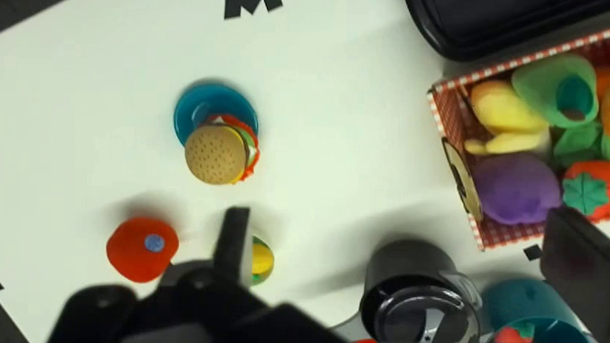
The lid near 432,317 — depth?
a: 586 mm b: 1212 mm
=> a
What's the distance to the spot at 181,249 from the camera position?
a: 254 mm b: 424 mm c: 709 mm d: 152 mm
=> c
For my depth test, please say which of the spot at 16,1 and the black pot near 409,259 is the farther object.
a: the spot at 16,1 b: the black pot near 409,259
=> a
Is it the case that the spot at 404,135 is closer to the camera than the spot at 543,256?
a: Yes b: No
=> b
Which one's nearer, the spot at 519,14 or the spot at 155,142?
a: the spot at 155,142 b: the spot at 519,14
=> b
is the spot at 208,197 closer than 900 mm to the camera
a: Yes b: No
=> a
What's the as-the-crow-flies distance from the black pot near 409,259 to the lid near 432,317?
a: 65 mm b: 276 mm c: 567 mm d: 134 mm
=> a
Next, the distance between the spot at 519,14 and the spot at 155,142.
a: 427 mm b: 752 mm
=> a
